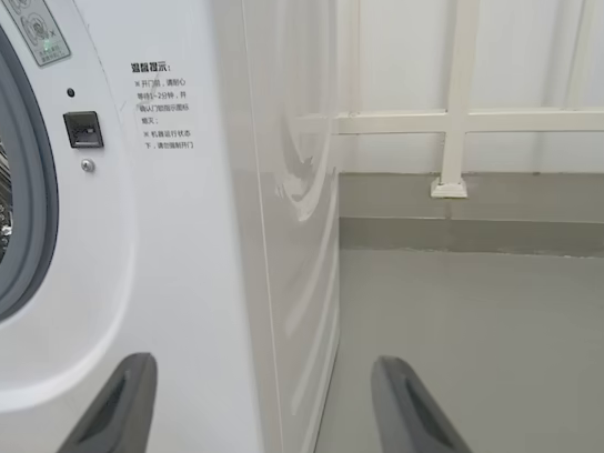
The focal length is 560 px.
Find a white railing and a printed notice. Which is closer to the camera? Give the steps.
White railing: pixel (452, 122), depth ≈ 105.4 cm
Printed notice: pixel (161, 86), depth ≈ 28.7 cm
Comparison: 28.7 < 105.4
Closer: printed notice
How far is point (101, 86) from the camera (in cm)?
31.3
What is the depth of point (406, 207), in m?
1.10
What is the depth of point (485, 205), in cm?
109.1
